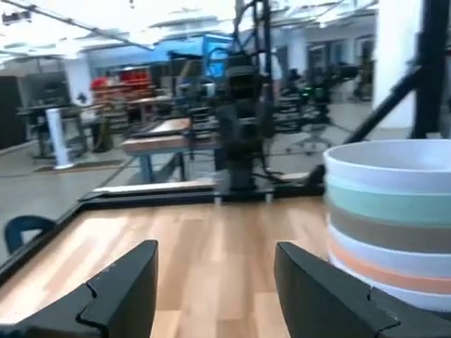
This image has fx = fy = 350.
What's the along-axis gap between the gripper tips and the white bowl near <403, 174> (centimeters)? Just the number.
13.1
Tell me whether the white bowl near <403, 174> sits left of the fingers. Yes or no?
no
